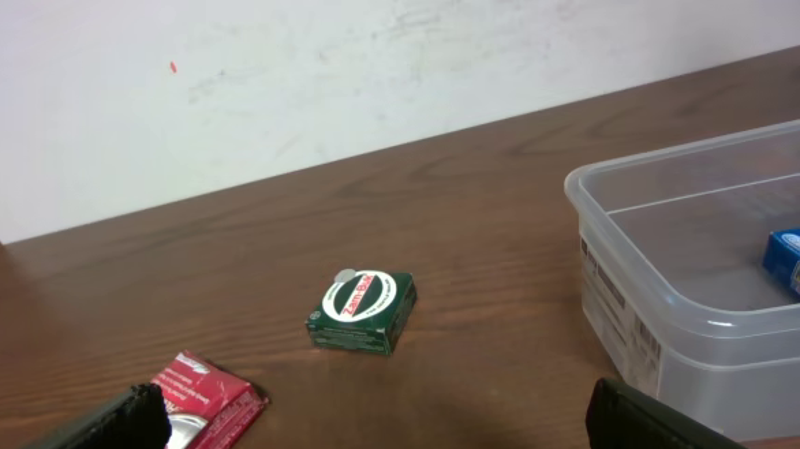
Tell me whether the jaws would still fall short of the blue carton seen at (774, 261) once pushed 400 mm along their axis. -> no
Where does the blue carton seen at (774, 261) sit, left or right, with respect to the gripper? -> right
I'm the arm. In my wrist camera, how far is the red packet seen at (216, 404) above or below where I'm pointing in millimetres? Roughly is fine. -> 132 mm down
how far from the container seen at (683, 205) are the gripper tips right now
I need it in millimetres. Roughly is fine. -> approx. 270 mm
Checking alignment with the red packet seen at (216, 404): does the arm go left or right? -> left
What's the lateral misalignment of the small green box seen at (358, 318) relative to the jaws in millimetres? Roughly is fine. -> 5 mm to the left
How far does the red packet seen at (216, 404) lie from the point of view of this shot in millimetres? Roughly is fine. -> approx. 268 mm
From the tips of the fingers, how far forward along the approach axis is the small green box seen at (358, 318) in millimetres? Roughly is fine. -> approx. 186 mm
